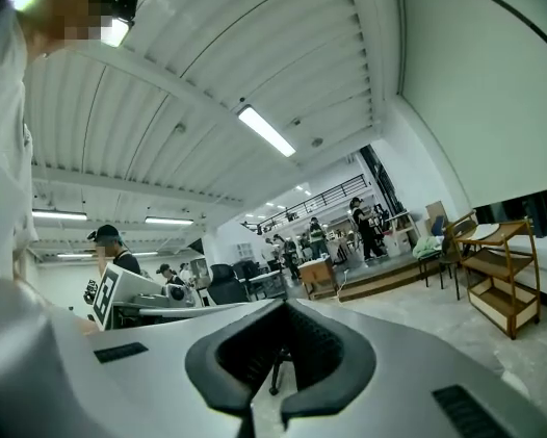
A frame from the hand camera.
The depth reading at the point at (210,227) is 4.6 meters.
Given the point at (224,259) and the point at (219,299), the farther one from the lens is the point at (224,259).
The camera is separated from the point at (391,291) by 1.9 meters.
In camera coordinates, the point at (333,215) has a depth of 4.7 meters.
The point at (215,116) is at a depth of 1.6 meters.
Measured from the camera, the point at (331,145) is 3.0 meters away.
